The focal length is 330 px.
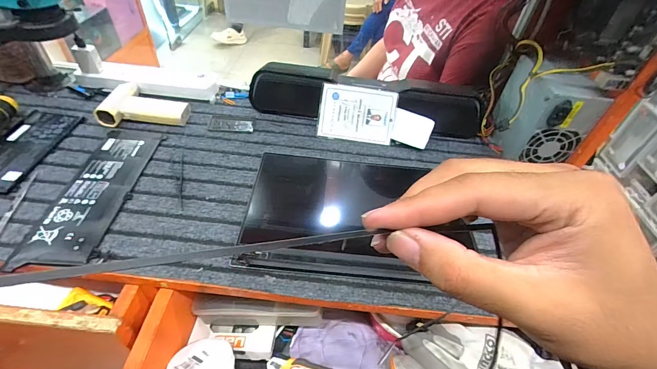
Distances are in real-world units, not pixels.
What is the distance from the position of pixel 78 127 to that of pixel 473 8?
741 millimetres

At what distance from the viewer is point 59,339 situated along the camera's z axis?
2.953 ft

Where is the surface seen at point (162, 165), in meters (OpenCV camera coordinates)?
(-0.261, -0.030, 0.519)

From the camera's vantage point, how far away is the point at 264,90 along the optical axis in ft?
2.019

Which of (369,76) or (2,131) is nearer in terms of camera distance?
(2,131)

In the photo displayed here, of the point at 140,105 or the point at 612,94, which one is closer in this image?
the point at 612,94

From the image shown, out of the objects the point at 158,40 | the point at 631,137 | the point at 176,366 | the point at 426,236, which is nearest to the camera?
the point at 426,236

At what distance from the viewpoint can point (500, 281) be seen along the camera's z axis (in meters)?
0.131

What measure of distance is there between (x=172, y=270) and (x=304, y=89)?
389 millimetres

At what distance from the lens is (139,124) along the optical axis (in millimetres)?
592

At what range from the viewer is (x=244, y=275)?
15.82 inches

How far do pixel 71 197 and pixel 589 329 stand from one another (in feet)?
1.837

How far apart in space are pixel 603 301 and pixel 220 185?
0.464 m

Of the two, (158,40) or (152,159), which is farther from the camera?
(158,40)

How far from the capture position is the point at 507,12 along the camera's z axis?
548mm

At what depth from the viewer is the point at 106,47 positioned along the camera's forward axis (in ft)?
5.579

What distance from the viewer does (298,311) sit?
449mm

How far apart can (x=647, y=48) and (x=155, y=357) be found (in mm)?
711

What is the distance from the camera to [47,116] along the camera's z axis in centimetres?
57.6

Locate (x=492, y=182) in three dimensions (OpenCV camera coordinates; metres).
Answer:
(0.067, -0.001, 0.135)

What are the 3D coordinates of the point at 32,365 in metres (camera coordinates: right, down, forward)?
(-0.781, 0.477, 0.871)

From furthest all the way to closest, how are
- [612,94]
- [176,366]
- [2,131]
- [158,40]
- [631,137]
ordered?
[158,40]
[631,137]
[2,131]
[612,94]
[176,366]

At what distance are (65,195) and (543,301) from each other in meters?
0.554
